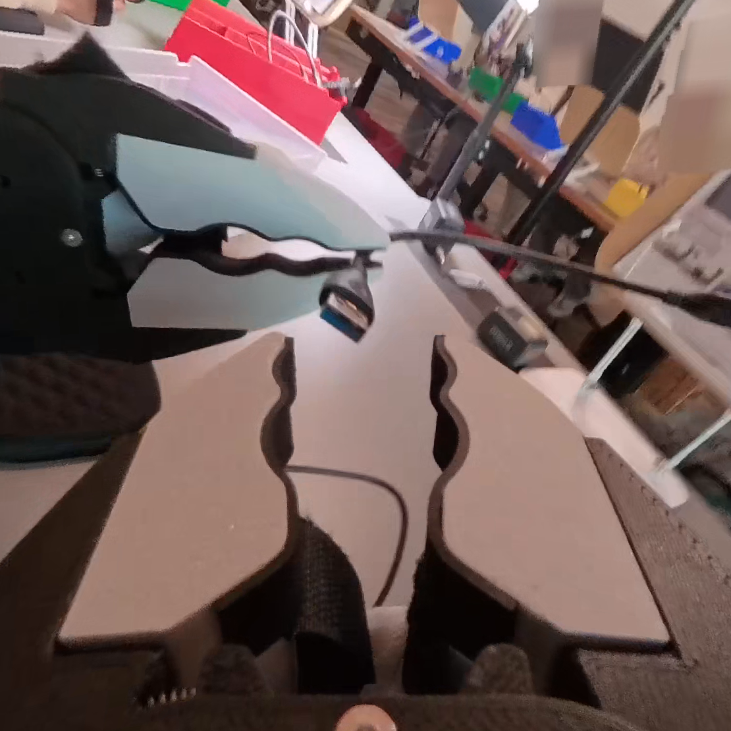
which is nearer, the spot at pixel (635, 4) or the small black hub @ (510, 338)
the small black hub @ (510, 338)

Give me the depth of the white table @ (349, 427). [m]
0.47 m

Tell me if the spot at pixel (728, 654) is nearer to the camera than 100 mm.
yes

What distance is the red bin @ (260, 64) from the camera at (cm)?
86 cm

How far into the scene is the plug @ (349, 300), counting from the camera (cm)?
16 cm

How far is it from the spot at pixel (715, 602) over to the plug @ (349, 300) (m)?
0.12 m

